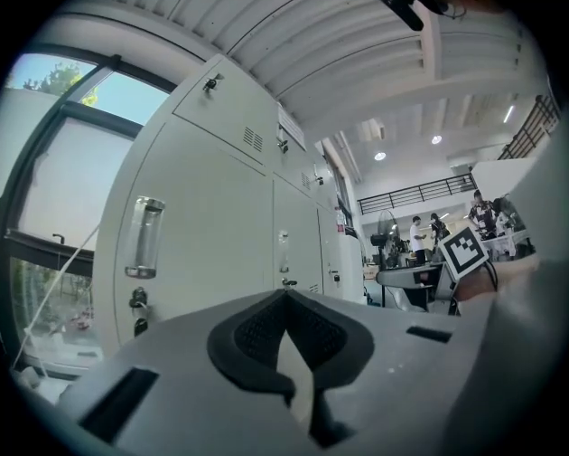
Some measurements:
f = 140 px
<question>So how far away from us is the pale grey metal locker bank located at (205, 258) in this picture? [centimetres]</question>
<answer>21.6 cm</answer>
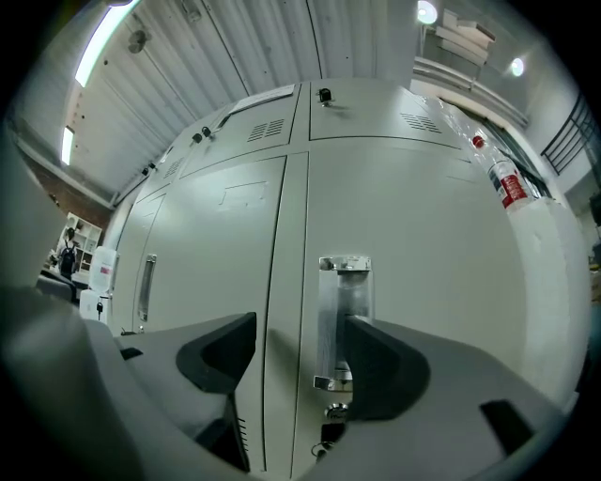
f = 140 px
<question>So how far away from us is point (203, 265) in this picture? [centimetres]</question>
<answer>15.0 cm</answer>
